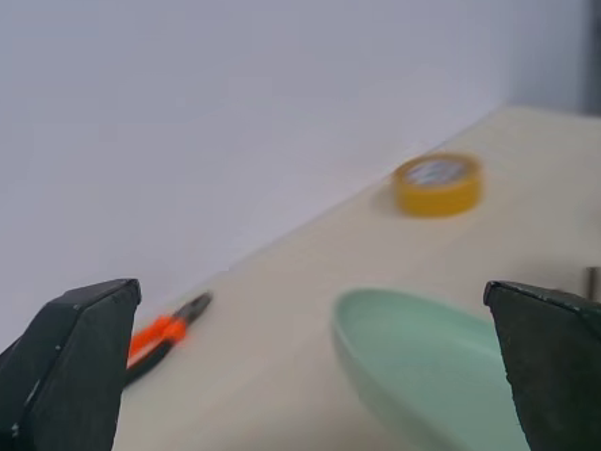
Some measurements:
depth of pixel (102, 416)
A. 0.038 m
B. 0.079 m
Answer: B. 0.079 m
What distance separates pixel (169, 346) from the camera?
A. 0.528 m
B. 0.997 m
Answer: A. 0.528 m
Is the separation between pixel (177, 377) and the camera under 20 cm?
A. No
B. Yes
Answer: A. No
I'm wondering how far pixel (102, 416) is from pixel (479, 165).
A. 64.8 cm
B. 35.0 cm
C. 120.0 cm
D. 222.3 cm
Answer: A. 64.8 cm
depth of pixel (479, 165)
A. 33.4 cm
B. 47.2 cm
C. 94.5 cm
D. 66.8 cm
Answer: D. 66.8 cm
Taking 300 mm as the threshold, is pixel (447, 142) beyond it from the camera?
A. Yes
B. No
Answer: A. Yes
